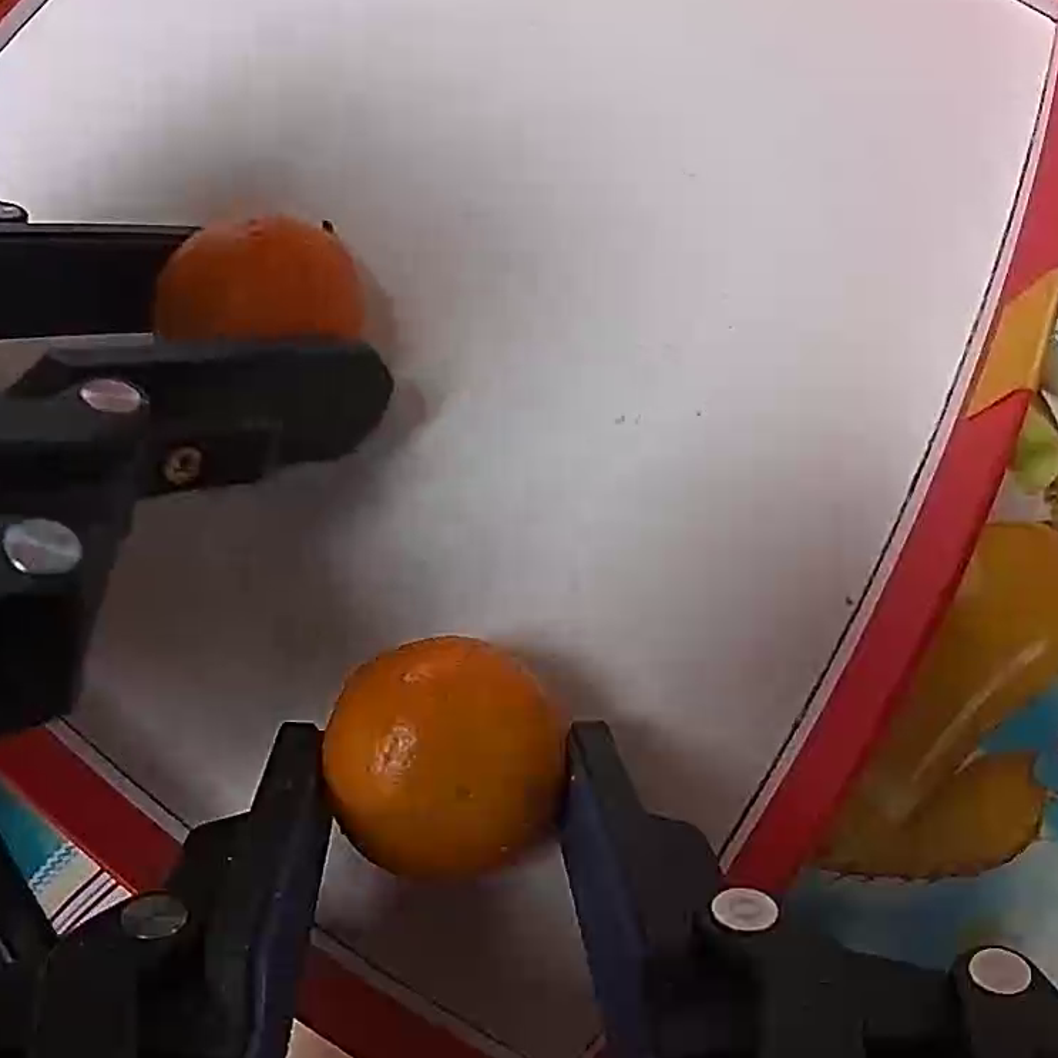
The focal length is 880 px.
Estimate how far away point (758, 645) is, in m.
0.123
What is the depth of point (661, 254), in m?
0.143
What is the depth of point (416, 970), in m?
0.121
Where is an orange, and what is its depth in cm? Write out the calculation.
Location: (446, 749)
Edges: (323, 757), (564, 757)
Size in pixels = 564 - 323 = 241 px
True size: about 3.1 cm
Depth = focal length * true size / size in pixels = 880 * 3.1 / 241 = 11.3 cm
